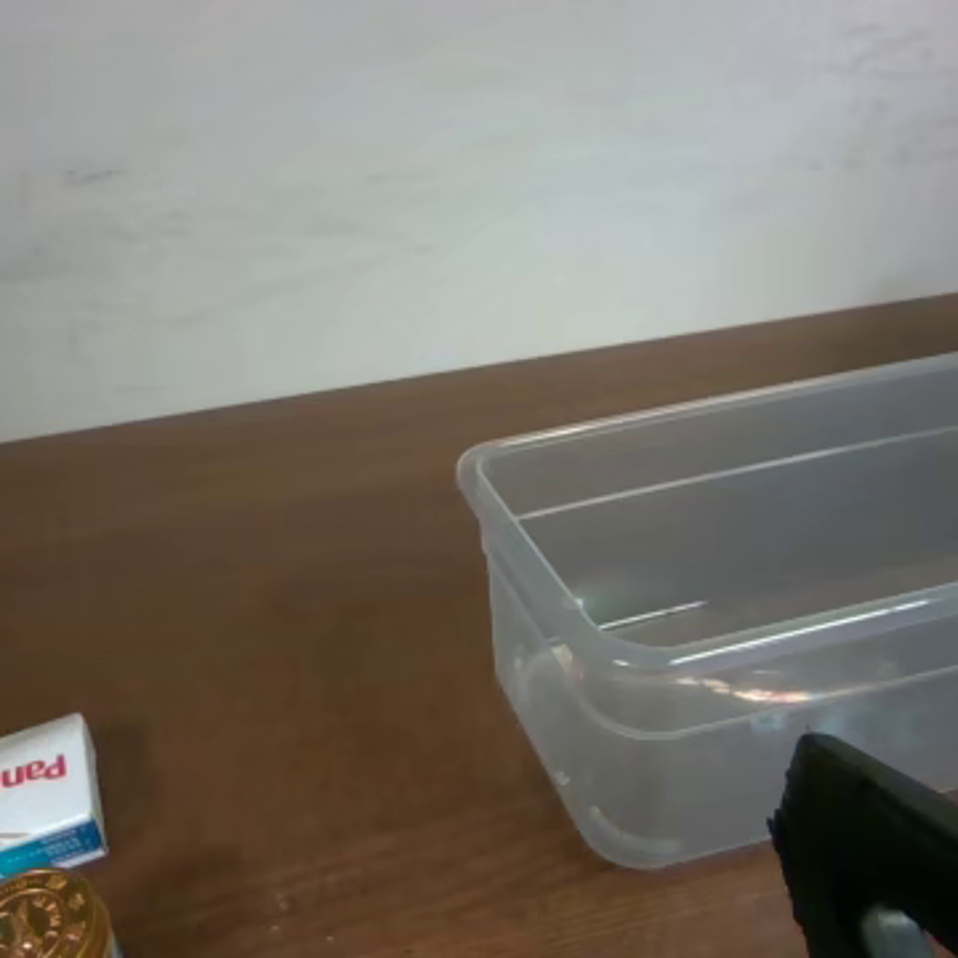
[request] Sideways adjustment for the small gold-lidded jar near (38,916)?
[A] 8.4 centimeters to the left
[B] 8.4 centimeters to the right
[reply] [A] 8.4 centimeters to the left
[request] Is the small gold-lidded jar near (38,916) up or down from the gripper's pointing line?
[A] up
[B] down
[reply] [B] down
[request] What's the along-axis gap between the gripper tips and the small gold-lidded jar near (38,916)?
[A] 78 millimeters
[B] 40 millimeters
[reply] [A] 78 millimeters
